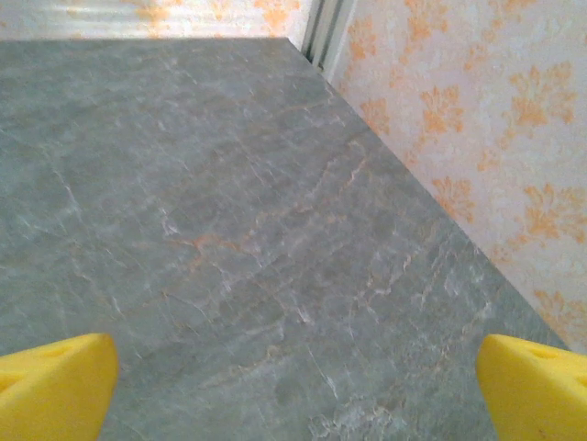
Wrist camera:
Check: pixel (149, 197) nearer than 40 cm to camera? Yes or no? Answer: yes
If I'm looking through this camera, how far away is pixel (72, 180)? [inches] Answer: 9.4 in
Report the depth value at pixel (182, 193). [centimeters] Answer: 25.5 cm
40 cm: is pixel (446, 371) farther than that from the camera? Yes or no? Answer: no
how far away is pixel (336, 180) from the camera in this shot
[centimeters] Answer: 30.4 cm
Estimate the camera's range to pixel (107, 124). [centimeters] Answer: 28.0 cm
